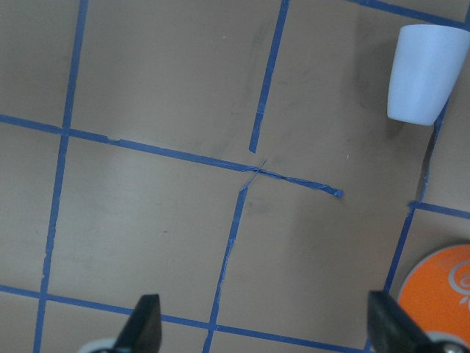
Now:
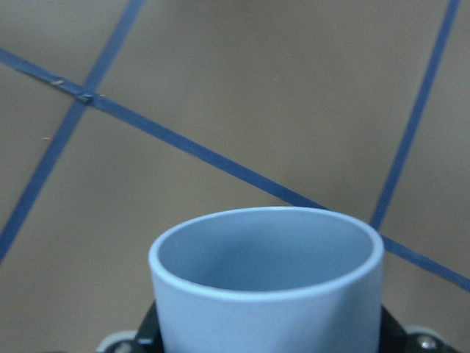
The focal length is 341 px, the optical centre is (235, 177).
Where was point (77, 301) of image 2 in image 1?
[127, 61]
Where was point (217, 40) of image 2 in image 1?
out of view
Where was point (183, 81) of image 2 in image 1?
out of view
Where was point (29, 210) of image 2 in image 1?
[86, 16]
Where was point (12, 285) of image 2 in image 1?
[92, 60]
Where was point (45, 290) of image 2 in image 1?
[109, 59]
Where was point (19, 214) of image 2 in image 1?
[82, 20]
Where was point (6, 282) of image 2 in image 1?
[88, 58]
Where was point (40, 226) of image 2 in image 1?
[94, 24]
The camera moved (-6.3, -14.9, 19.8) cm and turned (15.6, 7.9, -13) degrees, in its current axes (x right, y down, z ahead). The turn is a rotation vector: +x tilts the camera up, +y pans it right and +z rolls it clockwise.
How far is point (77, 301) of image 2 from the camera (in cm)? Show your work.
Match in image 1: (127, 61)
Lens distortion: small
Without the rotation = (127, 61) rotated by (-15.6, -7.9, 13) degrees = (100, 128)
Shift in y = 128 − 301 = -173 px
Pixels from centre = 128 − 177 = -49 px
Depth = (focal length × move down − pixels from centre × move ahead) ÷ shift = (341 × (-14.9) − (-49) × 19.8) ÷ (-173) = (-5080.9 − (-970.2)) ÷ (-173) = -4110.7 ÷ (-173) = 23.8 cm
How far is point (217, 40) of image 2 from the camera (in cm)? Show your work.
Match in image 1: out of view, so can't triangulate
Estimated depth ≈ 27.1 cm
